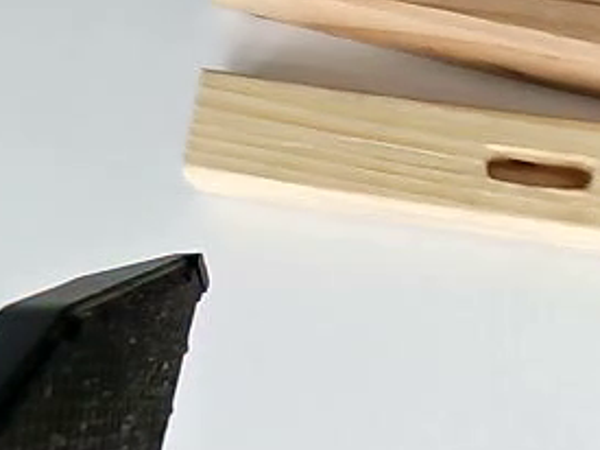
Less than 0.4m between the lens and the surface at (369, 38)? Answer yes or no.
Yes.
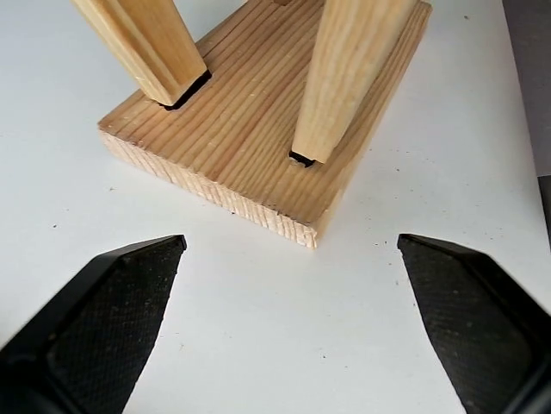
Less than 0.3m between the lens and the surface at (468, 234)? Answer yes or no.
Yes.
